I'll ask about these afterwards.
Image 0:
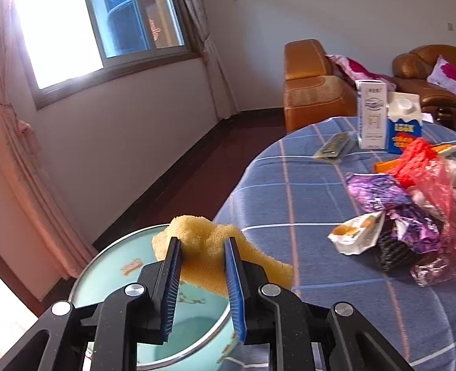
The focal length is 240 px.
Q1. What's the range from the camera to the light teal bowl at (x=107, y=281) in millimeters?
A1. about 302 mm

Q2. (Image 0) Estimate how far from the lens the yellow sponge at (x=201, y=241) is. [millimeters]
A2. about 122 mm

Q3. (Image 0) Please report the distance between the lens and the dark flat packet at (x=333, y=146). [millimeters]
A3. about 413 mm

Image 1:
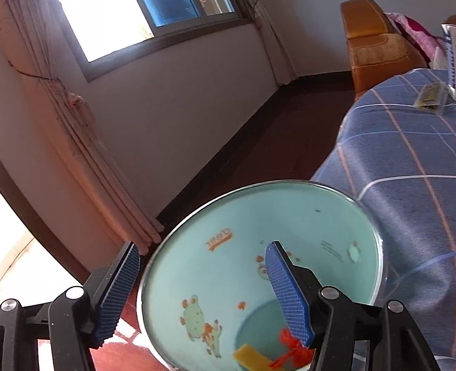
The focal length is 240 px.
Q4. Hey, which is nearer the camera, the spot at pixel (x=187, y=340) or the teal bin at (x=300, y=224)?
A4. the spot at pixel (x=187, y=340)

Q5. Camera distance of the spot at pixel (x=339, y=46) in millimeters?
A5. about 2019 mm

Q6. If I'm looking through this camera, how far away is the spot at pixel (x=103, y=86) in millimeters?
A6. about 921 mm

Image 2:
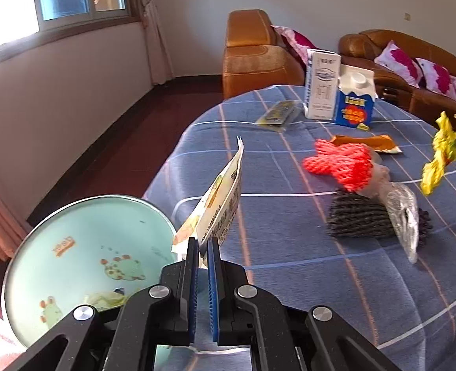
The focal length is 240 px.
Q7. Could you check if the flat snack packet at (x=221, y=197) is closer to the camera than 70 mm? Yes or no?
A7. no

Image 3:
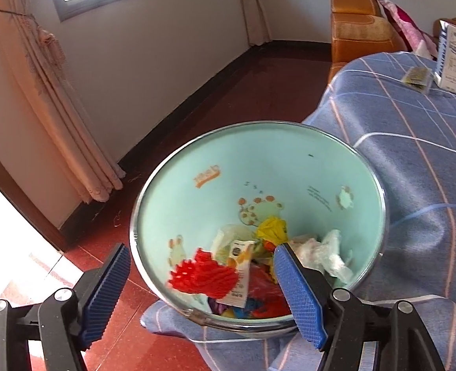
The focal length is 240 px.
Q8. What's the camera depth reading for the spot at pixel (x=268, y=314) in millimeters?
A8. about 270 mm

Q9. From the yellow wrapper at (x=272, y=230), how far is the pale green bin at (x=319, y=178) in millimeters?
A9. about 104 mm

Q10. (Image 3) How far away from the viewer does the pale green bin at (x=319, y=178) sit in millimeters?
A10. about 275 mm

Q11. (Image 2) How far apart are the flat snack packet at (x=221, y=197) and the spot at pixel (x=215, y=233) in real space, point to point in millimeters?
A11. about 20 mm

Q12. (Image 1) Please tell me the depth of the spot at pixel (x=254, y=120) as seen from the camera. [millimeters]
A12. about 1961 mm

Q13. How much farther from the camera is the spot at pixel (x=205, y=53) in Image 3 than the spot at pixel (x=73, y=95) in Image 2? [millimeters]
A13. 406 mm

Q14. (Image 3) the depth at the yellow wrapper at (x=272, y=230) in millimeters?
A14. about 337 mm

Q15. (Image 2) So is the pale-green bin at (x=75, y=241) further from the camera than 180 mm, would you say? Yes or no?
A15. yes

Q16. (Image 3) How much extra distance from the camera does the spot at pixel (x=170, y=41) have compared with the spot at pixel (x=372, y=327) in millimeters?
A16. about 1199 mm

